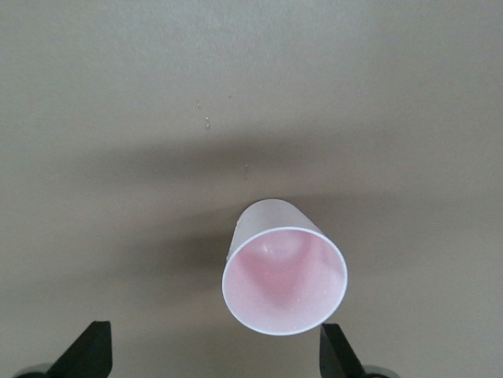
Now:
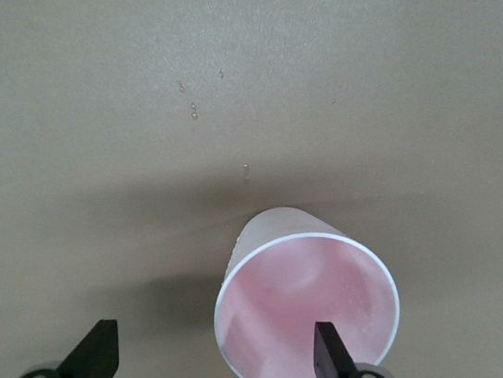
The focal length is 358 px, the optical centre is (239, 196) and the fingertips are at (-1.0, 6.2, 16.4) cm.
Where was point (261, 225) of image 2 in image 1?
[258, 214]
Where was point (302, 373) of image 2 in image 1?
[280, 319]
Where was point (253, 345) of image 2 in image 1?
[247, 299]
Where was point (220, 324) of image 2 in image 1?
[225, 286]
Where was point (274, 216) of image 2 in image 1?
[269, 208]
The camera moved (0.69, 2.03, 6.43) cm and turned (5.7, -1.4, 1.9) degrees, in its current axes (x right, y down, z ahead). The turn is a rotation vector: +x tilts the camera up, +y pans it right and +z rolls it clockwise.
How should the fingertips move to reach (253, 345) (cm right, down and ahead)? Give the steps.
Same point in image 1: (247, 299)
Lens distortion: small
Without the rotation = (247, 299) rotated by (-5.7, 1.4, -1.9) degrees = (260, 338)
Parallax in x = 260 − 253 = 7 px, too small to triangulate
Depth ≈ 16.7 cm
Right of the camera = (x − centre x) × depth ÷ focal length = (253 − 239) × 16.7 ÷ 358 = 0.7 cm
Down from the camera = (y − centre y) × depth ÷ focal length = (345 − 196) × 16.7 ÷ 358 = 7.0 cm
Offset = (right, down, depth) − fingertips = (0.7, 7.0, 16.7) − (-1.0, 6.2, 16.4) = (1.7, 0.8, 0.3) cm
Would the fingertips close on that exact spot? yes
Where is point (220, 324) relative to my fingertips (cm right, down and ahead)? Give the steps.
Same point in image 1: (225, 286)
Lens distortion: small
Without the rotation = (225, 286) rotated by (-5.7, 1.4, -1.9) degrees = (237, 325)
Parallax in x = 237 − 220 = 17 px
Pixels from centre = 237 − 239 = -2 px
Depth = (focal length × move right − pixels from centre × move ahead) ÷ parallax = (358 × 0.69 − (-2) × 6.43) ÷ 17 = (247.02 − (-12.86)) ÷ 17 = 259.88 ÷ 17 = 15.3 cm
Right of the camera = (x − centre x) × depth ÷ focal length = (220 − 239) × 15.3 ÷ 358 = -0.8 cm
Down from the camera = (y − centre y) × depth ÷ focal length = (324 − 196) × 15.3 ÷ 358 = 5.5 cm
Offset = (right, down, depth) − fingertips = (-0.8, 5.5, 15.3) − (-1.0, 6.2, 16.4) = (0.2, -0.7, -1.1) cm
Would the fingertips close on that exact spot? yes
